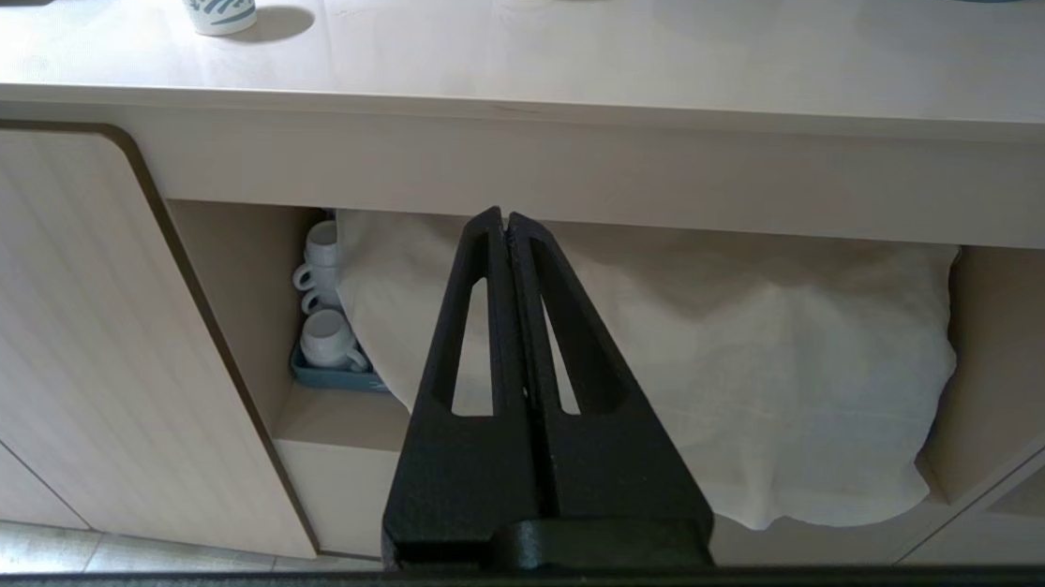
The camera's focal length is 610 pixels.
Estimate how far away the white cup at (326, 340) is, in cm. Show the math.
Physical span ≈ 8.0 cm
Edges: (313, 314), (340, 368)
Apparent span = √((340 − 313)² + (368 − 314)²) = 60 px
Distance = focal length × physical span ÷ apparent span = 610 × 8.0 ÷ 60 = 81.3 cm
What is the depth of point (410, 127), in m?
0.424
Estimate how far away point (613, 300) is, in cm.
67.6
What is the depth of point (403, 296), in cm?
72.9
